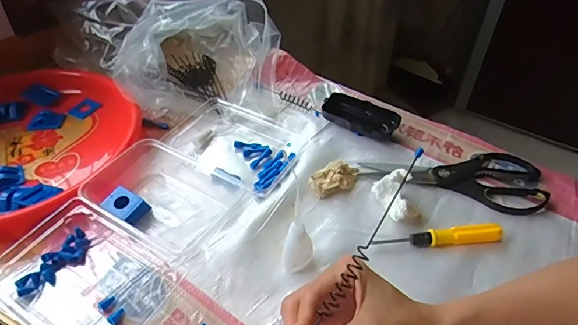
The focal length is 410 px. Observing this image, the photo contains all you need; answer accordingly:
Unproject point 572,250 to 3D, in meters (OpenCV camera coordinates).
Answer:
(0.321, 0.100, 0.462)

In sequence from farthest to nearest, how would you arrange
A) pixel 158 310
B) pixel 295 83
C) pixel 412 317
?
pixel 295 83, pixel 158 310, pixel 412 317

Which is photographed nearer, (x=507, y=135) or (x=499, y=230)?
(x=499, y=230)

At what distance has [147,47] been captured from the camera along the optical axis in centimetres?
57.9

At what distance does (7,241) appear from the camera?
452 mm

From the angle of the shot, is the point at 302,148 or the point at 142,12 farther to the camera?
the point at 142,12

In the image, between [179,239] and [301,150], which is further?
[301,150]

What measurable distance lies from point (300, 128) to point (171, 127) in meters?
0.191

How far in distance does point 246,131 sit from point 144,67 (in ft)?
0.575

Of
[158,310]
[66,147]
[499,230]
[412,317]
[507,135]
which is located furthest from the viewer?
[507,135]

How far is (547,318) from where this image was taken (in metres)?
0.342

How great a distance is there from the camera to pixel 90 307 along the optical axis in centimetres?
39.8

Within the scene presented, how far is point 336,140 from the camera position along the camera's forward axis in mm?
569

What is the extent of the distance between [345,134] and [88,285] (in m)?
0.370

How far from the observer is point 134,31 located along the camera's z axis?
0.592m

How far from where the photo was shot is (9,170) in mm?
515

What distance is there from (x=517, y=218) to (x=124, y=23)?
1.941 ft

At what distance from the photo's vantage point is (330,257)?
43.8 cm

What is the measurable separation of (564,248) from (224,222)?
389 millimetres

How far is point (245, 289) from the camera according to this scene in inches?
16.32

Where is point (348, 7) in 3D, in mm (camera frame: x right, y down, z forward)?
(222, -582, 1529)

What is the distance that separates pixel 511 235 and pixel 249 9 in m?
0.485

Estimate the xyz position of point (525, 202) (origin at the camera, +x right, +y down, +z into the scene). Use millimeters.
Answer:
(291, 49, 502)
